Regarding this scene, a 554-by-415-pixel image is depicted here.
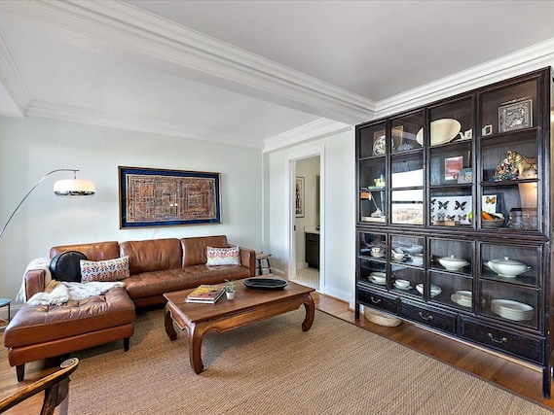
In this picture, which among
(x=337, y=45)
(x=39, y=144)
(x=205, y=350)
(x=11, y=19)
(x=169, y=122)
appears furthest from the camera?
(x=169, y=122)

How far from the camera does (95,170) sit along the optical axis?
3.70m

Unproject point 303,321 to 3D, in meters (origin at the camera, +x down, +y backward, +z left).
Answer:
(1.28, -3.11, -0.29)

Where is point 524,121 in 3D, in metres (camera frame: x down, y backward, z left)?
(-0.66, -2.15, -1.89)

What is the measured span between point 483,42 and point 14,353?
4.16 m

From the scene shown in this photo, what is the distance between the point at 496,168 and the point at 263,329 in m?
2.60

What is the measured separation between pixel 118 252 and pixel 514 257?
4.25 meters

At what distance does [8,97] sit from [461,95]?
4.27 metres

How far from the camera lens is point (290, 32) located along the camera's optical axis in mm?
1911

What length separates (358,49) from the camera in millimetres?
2125

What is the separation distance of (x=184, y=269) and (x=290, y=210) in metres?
2.05

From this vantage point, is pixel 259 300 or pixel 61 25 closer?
pixel 61 25

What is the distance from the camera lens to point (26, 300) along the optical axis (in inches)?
101

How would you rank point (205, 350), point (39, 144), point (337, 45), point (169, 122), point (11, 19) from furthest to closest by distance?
point (169, 122), point (39, 144), point (205, 350), point (337, 45), point (11, 19)

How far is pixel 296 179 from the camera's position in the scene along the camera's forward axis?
5.64 metres

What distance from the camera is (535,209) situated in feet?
6.84

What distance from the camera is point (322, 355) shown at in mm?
2432

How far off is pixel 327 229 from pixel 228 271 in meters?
1.55

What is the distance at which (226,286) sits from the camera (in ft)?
8.60

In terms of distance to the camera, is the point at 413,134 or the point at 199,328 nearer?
the point at 199,328

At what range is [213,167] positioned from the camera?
4721mm

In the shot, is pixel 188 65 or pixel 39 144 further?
pixel 39 144

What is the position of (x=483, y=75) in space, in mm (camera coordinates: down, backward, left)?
(-1141, -2418, -1774)
